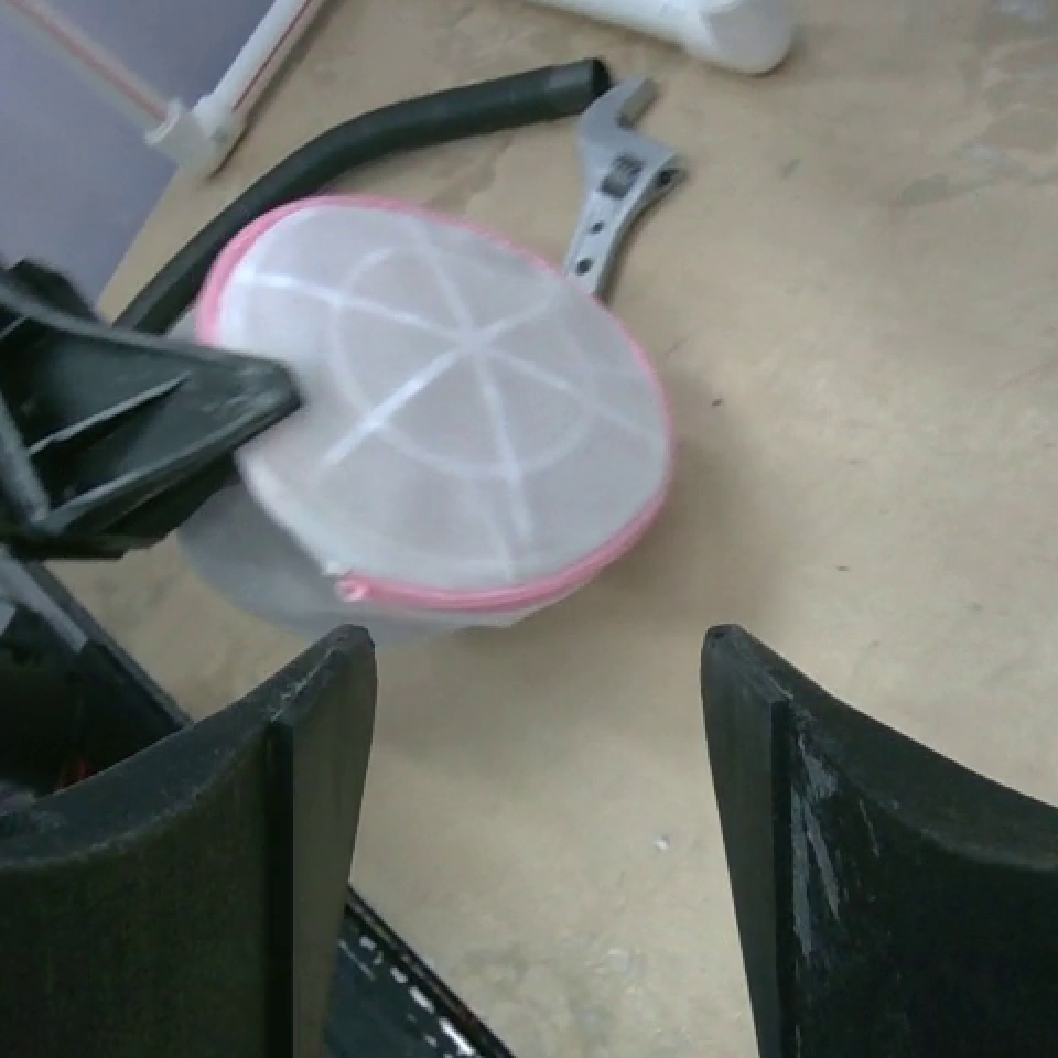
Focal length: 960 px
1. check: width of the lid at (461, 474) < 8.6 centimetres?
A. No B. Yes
A
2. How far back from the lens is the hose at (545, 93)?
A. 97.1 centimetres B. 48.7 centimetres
B
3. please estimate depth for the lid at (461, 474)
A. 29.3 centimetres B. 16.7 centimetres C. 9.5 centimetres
A
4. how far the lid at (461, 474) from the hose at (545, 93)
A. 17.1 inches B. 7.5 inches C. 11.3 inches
C
